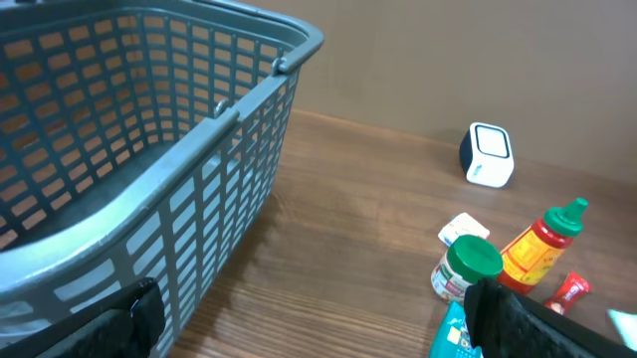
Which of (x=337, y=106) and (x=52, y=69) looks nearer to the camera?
(x=52, y=69)

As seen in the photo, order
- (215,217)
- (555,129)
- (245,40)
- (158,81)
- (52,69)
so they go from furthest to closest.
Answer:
1. (555,129)
2. (158,81)
3. (245,40)
4. (52,69)
5. (215,217)

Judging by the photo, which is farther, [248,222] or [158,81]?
[158,81]

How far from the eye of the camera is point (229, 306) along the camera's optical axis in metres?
0.400

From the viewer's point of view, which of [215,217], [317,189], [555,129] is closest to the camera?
[215,217]

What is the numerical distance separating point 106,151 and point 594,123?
0.983 meters

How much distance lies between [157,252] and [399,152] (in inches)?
24.07

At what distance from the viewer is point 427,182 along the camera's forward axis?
0.668 m

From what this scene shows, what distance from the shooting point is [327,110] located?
0.812m

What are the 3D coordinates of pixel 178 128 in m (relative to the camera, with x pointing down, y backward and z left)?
(-0.088, -0.555, 0.243)

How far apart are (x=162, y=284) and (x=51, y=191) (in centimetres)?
30.7

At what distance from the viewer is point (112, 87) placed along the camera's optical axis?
451 millimetres

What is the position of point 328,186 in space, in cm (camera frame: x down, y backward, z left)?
(1.2, -60.7, -1.7)

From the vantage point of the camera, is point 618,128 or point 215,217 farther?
point 618,128

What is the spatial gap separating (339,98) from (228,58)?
14.42 inches

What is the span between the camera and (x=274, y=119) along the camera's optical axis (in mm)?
353

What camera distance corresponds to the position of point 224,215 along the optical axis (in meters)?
0.313

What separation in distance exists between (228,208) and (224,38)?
10.77 inches

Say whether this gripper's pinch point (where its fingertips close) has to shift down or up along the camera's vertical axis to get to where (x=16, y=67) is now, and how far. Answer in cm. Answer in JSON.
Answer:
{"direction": "up", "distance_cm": 14.9}

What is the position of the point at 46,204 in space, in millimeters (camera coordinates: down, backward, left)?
(30, -394, 337)

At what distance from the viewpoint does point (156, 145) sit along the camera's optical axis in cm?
56.0

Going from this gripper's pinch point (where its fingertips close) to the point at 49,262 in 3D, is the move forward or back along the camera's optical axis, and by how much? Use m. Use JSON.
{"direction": "forward", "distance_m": 0.022}

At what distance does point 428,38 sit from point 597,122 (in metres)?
0.445

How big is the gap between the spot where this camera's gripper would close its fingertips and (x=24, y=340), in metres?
0.065

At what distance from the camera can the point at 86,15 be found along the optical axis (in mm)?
383

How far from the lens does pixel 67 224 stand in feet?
1.359

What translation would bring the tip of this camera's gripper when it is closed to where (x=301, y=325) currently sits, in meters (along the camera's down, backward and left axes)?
(0.146, -0.302, 0.022)
